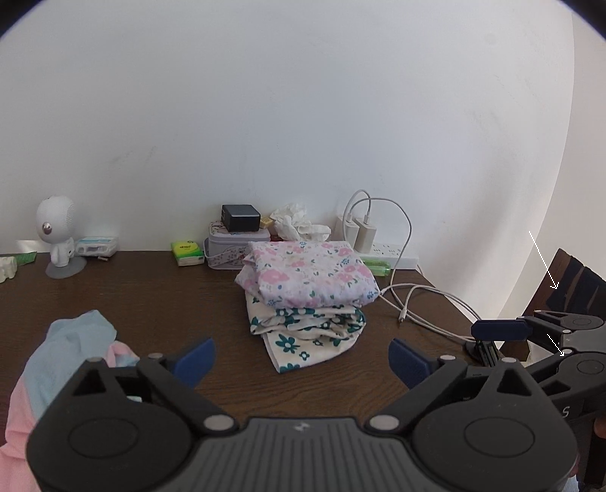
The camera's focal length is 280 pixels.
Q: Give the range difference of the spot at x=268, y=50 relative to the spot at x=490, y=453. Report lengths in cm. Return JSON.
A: {"result_cm": 32.1}
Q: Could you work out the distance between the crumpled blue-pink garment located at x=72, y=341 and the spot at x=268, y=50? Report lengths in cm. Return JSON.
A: {"result_cm": 50.8}
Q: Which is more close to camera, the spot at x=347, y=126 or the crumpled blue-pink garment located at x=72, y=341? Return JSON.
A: {"result": "crumpled blue-pink garment located at x=72, y=341"}
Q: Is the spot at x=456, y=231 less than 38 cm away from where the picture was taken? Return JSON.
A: {"result": false}
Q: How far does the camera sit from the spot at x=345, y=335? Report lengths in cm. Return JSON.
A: {"result_cm": 35.2}
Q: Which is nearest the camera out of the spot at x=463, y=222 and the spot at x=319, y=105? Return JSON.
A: {"result": "spot at x=319, y=105"}
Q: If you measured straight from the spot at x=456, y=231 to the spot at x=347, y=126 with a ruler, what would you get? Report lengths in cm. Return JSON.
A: {"result_cm": 43.4}
